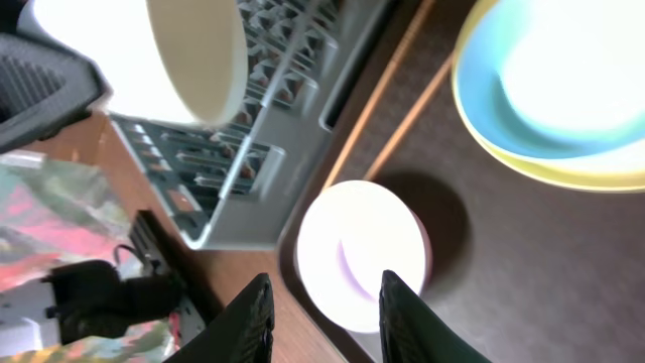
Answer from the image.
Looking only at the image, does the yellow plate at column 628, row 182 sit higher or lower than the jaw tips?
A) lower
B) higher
B) higher
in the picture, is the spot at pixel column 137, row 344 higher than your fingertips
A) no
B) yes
A) no
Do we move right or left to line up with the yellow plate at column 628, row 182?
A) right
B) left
A) right
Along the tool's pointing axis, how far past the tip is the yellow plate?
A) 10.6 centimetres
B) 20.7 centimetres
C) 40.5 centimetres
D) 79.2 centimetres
A) 10.6 centimetres
